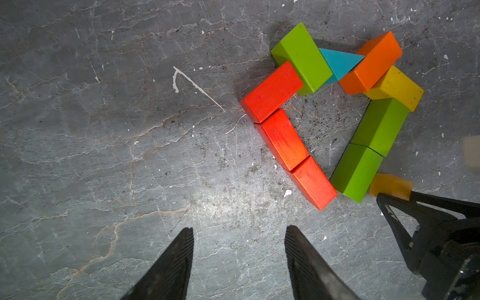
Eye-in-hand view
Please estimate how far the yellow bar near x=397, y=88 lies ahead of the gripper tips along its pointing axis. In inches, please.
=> 5.5 inches.
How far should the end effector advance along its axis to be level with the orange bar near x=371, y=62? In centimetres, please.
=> 13.9 centimetres.
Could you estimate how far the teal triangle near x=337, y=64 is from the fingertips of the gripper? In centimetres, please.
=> 18.5 centimetres.
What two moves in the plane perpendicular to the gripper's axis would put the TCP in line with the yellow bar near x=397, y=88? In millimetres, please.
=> 183 millimetres right, 55 millimetres up.
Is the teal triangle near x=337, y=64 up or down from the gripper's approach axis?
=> Up.
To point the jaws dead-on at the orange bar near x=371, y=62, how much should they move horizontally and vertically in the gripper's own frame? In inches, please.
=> 5.7 inches right, 3.2 inches up.
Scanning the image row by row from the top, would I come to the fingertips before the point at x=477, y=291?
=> Yes.
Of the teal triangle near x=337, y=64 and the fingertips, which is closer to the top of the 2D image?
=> The teal triangle near x=337, y=64.
